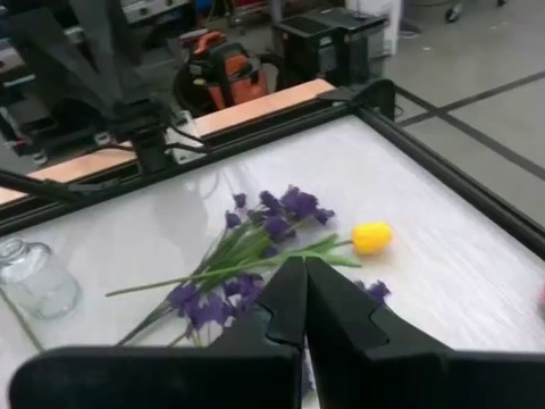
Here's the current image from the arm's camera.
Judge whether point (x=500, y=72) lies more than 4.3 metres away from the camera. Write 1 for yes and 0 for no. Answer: 0
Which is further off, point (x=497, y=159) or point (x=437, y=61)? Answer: point (x=437, y=61)
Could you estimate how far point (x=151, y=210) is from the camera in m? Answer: 0.6 metres
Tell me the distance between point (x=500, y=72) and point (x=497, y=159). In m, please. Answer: 1.0 metres
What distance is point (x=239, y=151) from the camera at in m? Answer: 0.6 metres
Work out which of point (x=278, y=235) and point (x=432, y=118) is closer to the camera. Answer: point (x=278, y=235)
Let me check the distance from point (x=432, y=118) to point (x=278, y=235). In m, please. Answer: 2.0 metres
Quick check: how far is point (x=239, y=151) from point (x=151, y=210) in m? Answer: 0.2 metres
